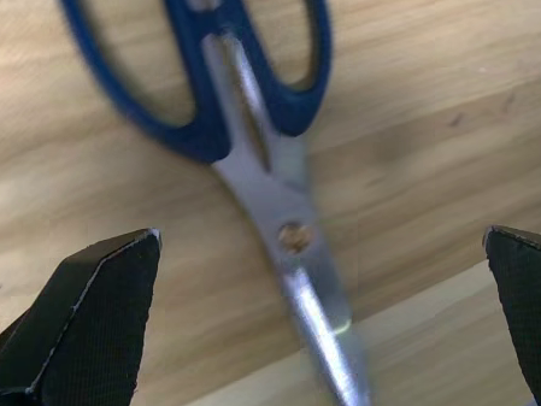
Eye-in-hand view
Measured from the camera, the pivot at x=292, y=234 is 15.3cm away.
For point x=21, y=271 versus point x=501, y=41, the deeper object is point x=501, y=41.
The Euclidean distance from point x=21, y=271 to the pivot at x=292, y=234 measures 8.1cm.
